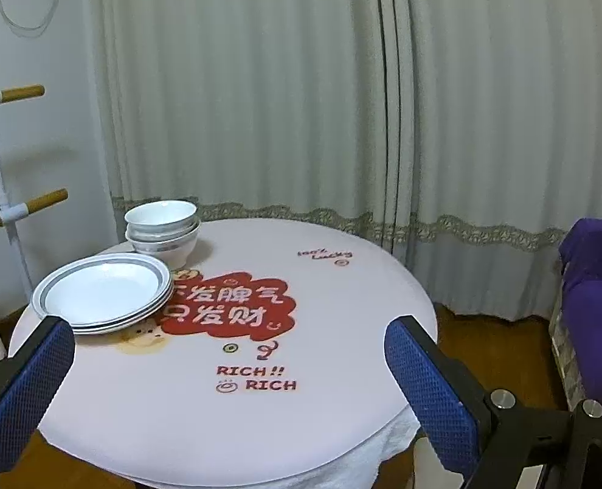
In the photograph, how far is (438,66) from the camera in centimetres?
111.4

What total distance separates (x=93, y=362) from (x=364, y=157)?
46.26 inches

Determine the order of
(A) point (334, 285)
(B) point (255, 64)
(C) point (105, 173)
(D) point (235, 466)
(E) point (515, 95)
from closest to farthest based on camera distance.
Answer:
(D) point (235, 466) < (A) point (334, 285) < (E) point (515, 95) < (B) point (255, 64) < (C) point (105, 173)

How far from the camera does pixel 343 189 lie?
1.418 m

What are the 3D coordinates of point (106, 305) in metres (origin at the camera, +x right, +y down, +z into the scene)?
(-0.255, 0.086, 0.450)

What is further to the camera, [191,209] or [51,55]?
[51,55]

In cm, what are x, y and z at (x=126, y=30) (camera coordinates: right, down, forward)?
(-75.8, -97.8, 137.4)

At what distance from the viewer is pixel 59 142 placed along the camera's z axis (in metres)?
1.525

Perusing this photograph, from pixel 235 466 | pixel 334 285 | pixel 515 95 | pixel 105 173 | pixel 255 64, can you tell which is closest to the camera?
pixel 235 466

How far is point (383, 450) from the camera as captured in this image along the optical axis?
0.316 metres

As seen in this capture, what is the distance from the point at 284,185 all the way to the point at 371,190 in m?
0.351

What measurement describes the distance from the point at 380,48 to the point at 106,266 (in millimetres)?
1073

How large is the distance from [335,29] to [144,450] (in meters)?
1.308

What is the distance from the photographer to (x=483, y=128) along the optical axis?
3.784 feet

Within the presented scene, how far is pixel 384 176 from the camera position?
51.47 inches

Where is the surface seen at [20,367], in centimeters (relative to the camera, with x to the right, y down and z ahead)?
(-7.1, 3.5, 7.5)

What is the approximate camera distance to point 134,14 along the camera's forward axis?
52.27 inches

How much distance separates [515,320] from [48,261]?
7.217ft

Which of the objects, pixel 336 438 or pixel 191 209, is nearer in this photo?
pixel 336 438

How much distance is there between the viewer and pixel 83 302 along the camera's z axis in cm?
45.0

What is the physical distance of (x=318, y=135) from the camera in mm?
1368

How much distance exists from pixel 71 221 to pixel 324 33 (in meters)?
1.510

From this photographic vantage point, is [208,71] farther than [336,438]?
Yes
